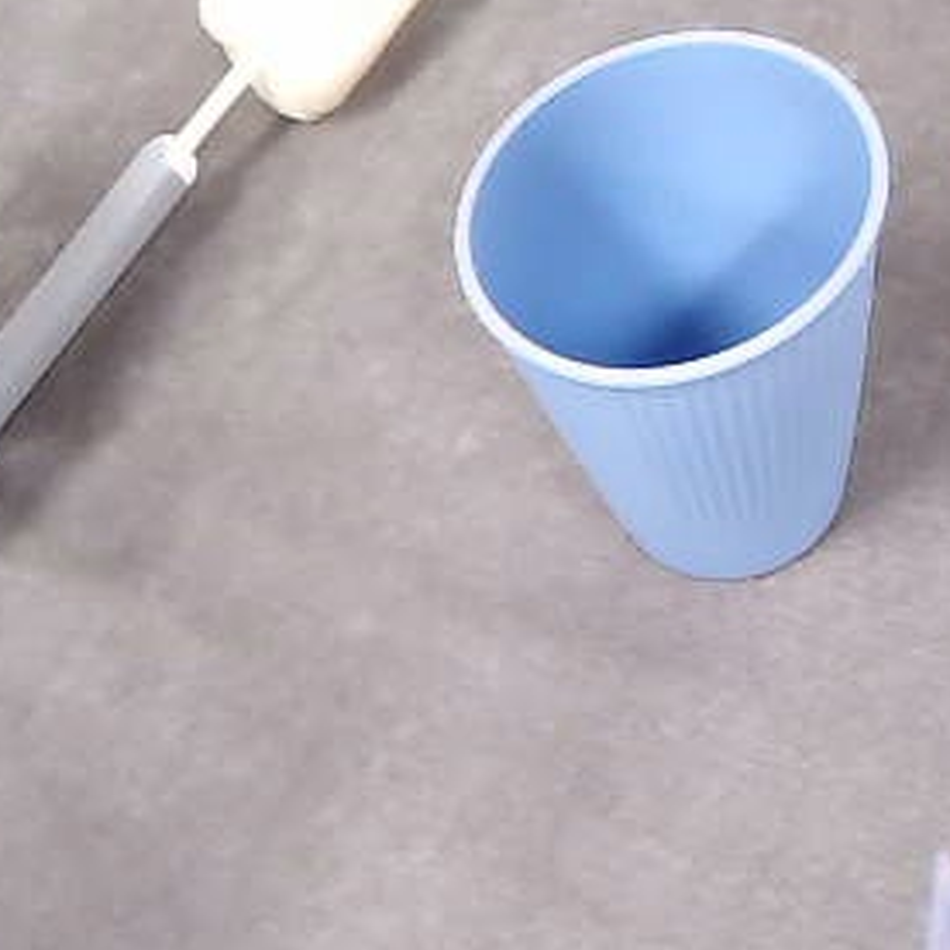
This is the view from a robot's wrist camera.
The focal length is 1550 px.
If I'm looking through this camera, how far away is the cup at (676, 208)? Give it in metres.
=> 0.343 m
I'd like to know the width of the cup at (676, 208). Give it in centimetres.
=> 7.8 cm
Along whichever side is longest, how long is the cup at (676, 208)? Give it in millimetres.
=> 111 mm
